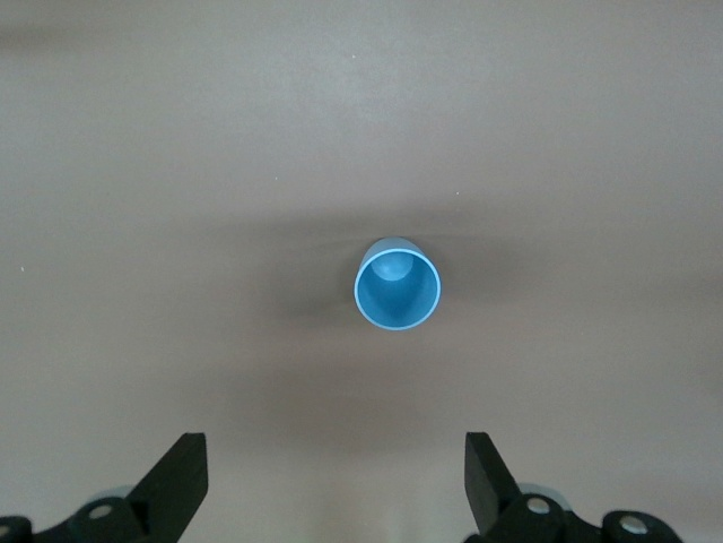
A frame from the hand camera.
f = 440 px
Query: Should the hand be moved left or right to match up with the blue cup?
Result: Right.
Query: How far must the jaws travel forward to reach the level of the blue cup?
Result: Roughly 33 centimetres.
